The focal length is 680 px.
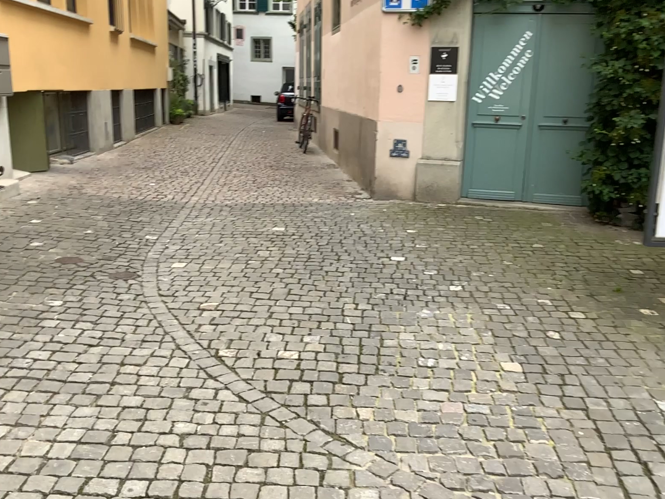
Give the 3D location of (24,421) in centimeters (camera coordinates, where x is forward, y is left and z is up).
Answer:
(276, 124, -70)

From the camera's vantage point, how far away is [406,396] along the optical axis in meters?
3.19

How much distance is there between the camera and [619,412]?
3.12 metres

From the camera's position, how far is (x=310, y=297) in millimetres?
4510

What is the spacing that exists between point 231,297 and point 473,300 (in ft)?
5.27

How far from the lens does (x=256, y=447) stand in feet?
8.87

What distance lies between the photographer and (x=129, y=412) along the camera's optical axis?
9.55 ft

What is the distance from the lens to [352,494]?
243cm

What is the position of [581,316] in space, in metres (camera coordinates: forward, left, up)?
(4.26, -1.58, -0.43)

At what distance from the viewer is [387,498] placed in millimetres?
2421

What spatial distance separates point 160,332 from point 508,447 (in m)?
2.02

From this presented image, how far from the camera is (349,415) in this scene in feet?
9.83

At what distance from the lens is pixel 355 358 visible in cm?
359

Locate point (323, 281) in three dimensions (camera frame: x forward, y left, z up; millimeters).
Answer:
(4837, 63, -229)
